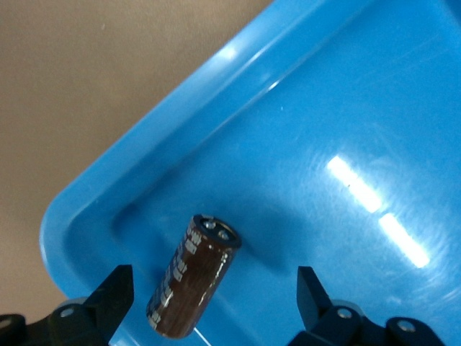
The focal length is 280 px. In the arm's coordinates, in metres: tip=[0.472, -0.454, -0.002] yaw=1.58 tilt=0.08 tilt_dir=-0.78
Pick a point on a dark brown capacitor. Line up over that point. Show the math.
Dark brown capacitor: at (192, 277)
Going straight down, the gripper lands at: (215, 281)
Offset right in the picture ≈ -0.008 m
Offset up in the picture ≈ 0.017 m
Picture right, in the arm's axes = (cos(yaw), sin(yaw)) = (cos(1.58), sin(1.58)) = (-0.009, 1.000)
Picture up, in the arm's axes = (-sin(yaw), cos(yaw)) = (-1.000, -0.009)
Move = offset right × picture right + offset up × picture up = -0.008 × (-0.009, 1.000) + 0.017 × (-1.000, -0.009) = (-0.017, -0.008) m
Target = tip + move = (0.472, -0.454) + (-0.017, -0.008) = (0.455, -0.462) m
Length of the move = √((-0.017)² + (-0.008)²) = 0.019 m
Lined up already (within 0.02 m)? 0.019 < 0.02, so yes
